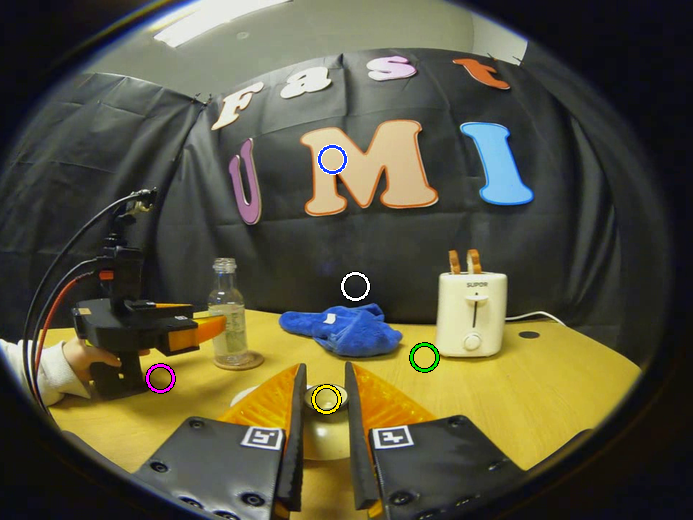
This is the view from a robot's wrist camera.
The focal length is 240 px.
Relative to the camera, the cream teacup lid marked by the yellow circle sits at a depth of 0.103 m.
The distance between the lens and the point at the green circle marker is 0.402 m.
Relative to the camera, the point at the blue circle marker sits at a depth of 0.686 m.
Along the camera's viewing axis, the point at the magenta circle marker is 0.233 m out.
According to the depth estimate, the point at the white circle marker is 0.705 m from the camera.
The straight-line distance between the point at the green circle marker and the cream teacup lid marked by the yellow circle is 0.365 m.
